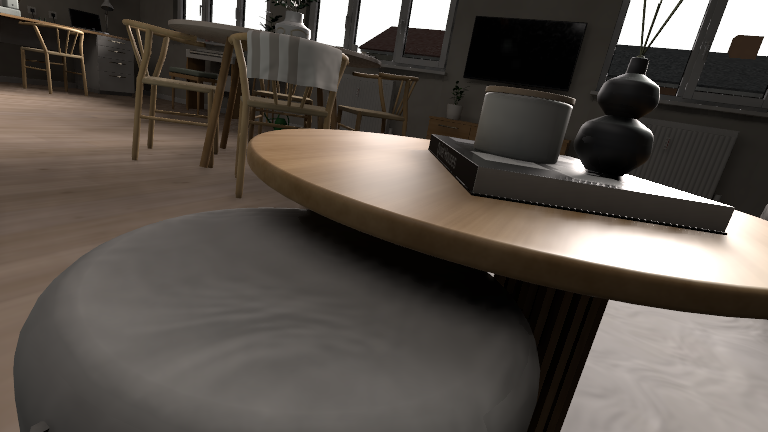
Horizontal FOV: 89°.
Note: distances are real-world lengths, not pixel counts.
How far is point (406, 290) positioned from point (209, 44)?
5868 millimetres

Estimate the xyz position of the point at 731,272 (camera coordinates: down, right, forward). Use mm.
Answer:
(43, 266, 298)

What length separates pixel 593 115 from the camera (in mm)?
3307

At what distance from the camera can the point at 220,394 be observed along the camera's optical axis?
7.56 inches

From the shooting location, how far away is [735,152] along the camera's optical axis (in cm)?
292.2

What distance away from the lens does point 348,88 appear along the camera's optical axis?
4.256 m

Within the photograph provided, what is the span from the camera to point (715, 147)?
2898mm

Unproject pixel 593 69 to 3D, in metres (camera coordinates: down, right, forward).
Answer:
(-1.223, 1.748, 3.247)

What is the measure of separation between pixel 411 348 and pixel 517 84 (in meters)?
3.669

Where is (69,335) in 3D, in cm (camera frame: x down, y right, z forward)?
(6.7, -17.5, 21.7)

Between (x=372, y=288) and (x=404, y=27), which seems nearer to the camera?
(x=372, y=288)

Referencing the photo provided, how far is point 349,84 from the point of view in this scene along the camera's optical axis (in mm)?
4243

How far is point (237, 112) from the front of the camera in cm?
489.0

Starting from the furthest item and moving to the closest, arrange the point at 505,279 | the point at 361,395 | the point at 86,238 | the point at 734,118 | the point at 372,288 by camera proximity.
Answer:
1. the point at 734,118
2. the point at 86,238
3. the point at 505,279
4. the point at 372,288
5. the point at 361,395

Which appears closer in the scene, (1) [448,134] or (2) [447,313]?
(2) [447,313]

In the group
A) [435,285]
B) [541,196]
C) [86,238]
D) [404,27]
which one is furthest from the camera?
[404,27]

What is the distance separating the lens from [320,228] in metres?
0.426

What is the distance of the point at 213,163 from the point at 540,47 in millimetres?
2820

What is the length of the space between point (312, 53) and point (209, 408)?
165.3cm

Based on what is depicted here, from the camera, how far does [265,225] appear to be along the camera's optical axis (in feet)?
1.345

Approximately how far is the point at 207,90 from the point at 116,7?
4918 millimetres

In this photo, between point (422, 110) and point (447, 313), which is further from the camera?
point (422, 110)

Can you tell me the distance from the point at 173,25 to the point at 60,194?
3.413ft
